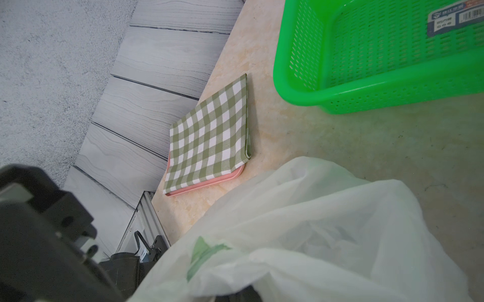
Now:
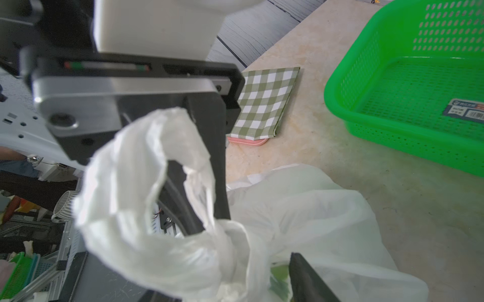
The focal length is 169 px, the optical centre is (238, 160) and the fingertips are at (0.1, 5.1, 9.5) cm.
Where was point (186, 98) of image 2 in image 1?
out of view
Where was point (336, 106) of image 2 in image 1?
[296, 94]
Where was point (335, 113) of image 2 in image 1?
[297, 103]
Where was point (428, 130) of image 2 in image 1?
[423, 65]
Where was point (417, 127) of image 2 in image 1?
[406, 68]
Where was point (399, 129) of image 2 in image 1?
[387, 82]
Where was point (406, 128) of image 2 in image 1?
[395, 76]
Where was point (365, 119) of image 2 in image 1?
[338, 91]
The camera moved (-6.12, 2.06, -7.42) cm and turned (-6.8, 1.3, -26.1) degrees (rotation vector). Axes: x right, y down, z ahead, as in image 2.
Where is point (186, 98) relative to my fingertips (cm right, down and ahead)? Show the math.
Match in image 1: out of view, so can't triangulate
Depth: about 7.6 cm
Right of the camera: about -2.4 cm
Down from the camera: about -2.6 cm
From the fingertips = (right, down, depth) - fingertips = (-2.4, -2.6, 7.6) - (0.1, 5.1, 9.5) = (-2.5, -7.7, -1.9) cm
Would closing now pinch that exact spot? no
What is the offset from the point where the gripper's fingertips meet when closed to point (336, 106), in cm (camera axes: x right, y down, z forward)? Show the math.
Match in image 1: (296, 94)
Lens distortion: small, but non-square pixels can throw off triangulation
Depth: about 26.9 cm
Right of the camera: about 15.6 cm
Down from the camera: about -8.1 cm
From the fingertips = (right, down, depth) - fingertips = (15.6, -8.1, 26.9) - (0.1, 5.1, 9.5) = (15.5, -13.2, 17.4) cm
Would closing now pinch that exact spot? no
